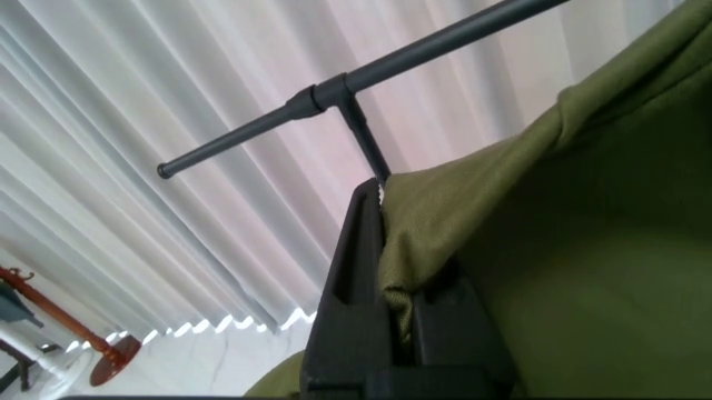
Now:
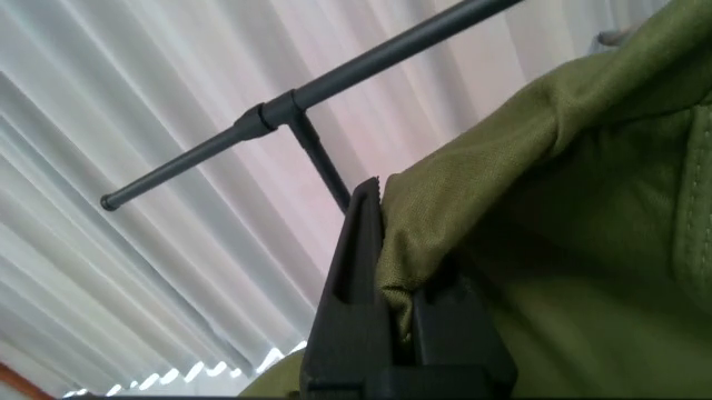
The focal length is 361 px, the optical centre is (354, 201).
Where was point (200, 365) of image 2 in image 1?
[230, 317]
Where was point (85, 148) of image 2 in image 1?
[126, 111]
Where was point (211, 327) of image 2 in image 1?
[241, 285]
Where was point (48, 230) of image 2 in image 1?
[93, 188]
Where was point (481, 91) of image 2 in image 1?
[521, 66]
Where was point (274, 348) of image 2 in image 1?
[298, 308]
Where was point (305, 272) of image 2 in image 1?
[331, 239]
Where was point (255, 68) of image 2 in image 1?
[292, 37]
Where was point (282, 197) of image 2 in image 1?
[312, 165]
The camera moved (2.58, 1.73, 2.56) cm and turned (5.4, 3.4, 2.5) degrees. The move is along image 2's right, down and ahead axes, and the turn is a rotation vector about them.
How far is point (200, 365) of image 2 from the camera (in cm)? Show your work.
In image 1: (230, 317)
Lens distortion: small
With the camera's turn undone = (230, 317) rotated by (-5.4, -3.4, -2.5) degrees = (207, 365)
Parallax in x = 207 - 200 = 7 px, too small to triangulate
Depth by eye ~ 196.4 cm
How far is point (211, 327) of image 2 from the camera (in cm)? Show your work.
In image 1: (241, 285)
Lens distortion: small
With the camera's turn undone = (241, 285) rotated by (-5.4, -3.4, -2.5) degrees = (218, 330)
Parallax in x = 218 - 211 = 7 px, too small to triangulate
Depth by eye ~ 166.7 cm
